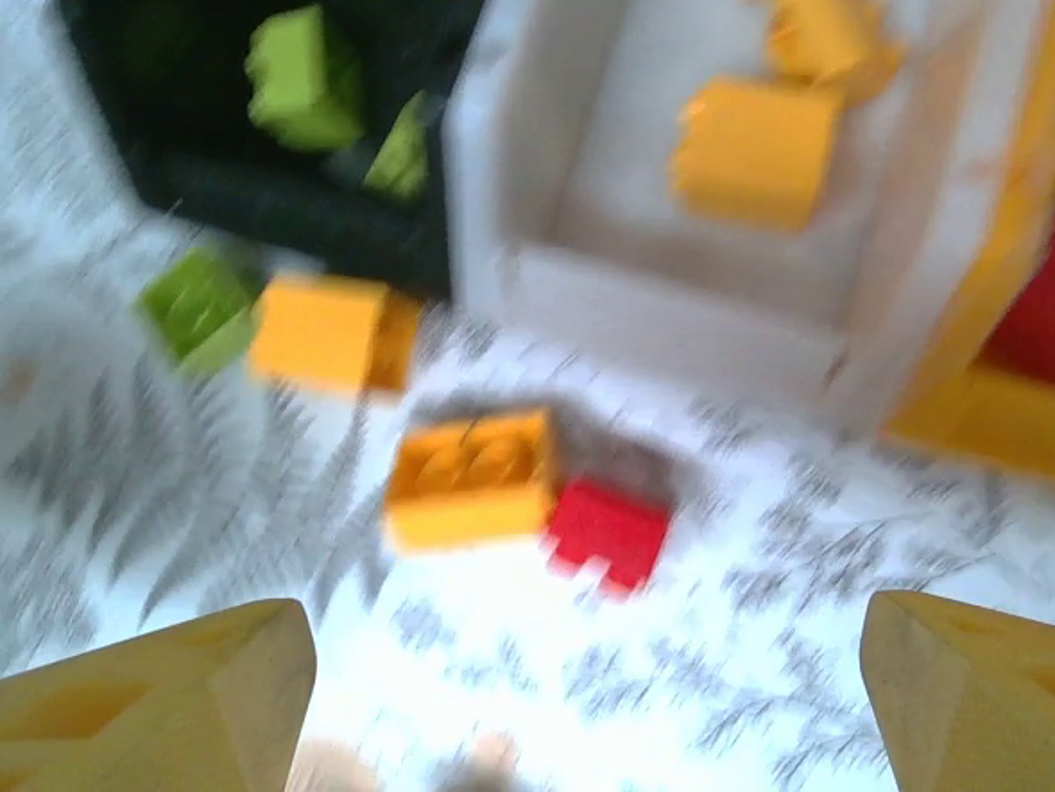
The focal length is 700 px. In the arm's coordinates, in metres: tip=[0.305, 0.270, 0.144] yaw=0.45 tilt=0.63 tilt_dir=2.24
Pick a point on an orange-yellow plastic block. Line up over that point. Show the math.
Orange-yellow plastic block: at (471, 482)
Going straight down, the gripper lands at: (642, 555)
Offset right in the image ≈ -0.049 m
Offset up in the image ≈ 0.020 m
Image right, in the arm's axes = (cos(yaw), sin(yaw)) = (cos(0.45), sin(0.45)) = (0.900, 0.435)
Image up, in the arm's axes = (-sin(yaw), cos(yaw)) = (-0.435, 0.900)
Move = offset right * image right + offset up * image up = -0.049 * (0.900, 0.435) + 0.020 * (-0.435, 0.900) = (-0.053, -0.003) m
New position = tip + move = (0.305, 0.270) + (-0.053, -0.003) = (0.252, 0.267) m
Length of the move = sqrt((-0.053)^2 + (-0.003)^2) = 0.053 m
Lined up before moving (within 0.02 m)? 0.053 >= 0.02, so no
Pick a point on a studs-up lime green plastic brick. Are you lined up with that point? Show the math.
Studs-up lime green plastic brick: at (305, 70)
Going straight down, the gripper lands at: (642, 555)
Offset right in the image ≈ -0.102 m
Offset up in the image ≈ 0.152 m
Image right, in the arm's axes = (cos(yaw), sin(yaw)) = (cos(0.45), sin(0.45)) = (0.900, 0.435)
Image up, in the arm's axes = (-sin(yaw), cos(yaw)) = (-0.435, 0.900)
Move = offset right * image right + offset up * image up = -0.102 * (0.900, 0.435) + 0.152 * (-0.435, 0.900) = (-0.158, 0.092) m
New position = tip + move = (0.305, 0.270) + (-0.158, 0.092) = (0.147, 0.362) m
Length of the move = sqrt((-0.158)^2 + 0.092^2) = 0.183 m
Lined up (within 0.02 m)? 0.183 >= 0.02, so no
